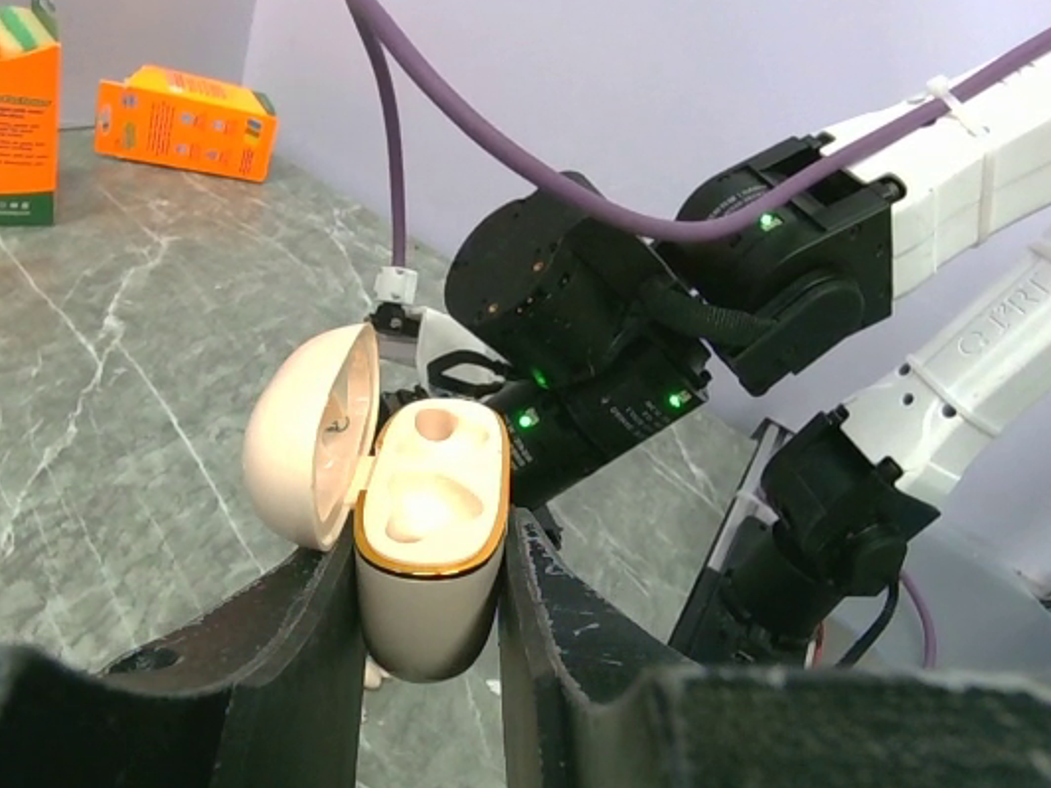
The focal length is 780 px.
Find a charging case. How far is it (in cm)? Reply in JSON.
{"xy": [423, 492], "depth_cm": 12.3}
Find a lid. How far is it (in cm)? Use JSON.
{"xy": [313, 419], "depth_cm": 10.8}
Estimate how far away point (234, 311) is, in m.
0.605
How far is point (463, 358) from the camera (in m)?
0.378
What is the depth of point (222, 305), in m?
0.607
